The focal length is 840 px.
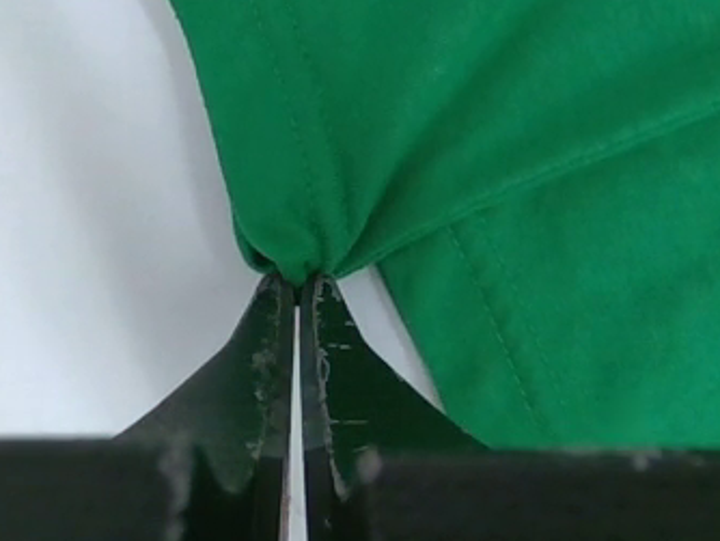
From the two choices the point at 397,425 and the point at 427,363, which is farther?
the point at 427,363

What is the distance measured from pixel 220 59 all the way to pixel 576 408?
0.087 meters

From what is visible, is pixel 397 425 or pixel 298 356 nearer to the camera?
pixel 397 425

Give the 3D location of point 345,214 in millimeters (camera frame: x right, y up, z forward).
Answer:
(-3, 10, 149)

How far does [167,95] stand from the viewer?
159 millimetres

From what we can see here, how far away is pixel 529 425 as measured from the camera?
5.98 inches

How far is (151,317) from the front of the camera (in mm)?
172

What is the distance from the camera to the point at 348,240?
0.491ft

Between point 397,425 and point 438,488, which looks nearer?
point 438,488

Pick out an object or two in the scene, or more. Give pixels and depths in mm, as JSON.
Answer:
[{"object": "stitched hem", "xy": [257, 39], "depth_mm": 146}]

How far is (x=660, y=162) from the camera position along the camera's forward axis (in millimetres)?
135

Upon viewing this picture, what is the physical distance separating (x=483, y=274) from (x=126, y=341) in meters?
0.077

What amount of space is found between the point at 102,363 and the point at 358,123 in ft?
0.257

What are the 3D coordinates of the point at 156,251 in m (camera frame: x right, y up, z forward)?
(-0.042, 0.004, 0.168)

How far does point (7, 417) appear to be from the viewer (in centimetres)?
19.1

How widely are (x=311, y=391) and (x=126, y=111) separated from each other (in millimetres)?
91

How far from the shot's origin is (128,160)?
0.541 feet

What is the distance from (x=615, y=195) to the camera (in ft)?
0.453
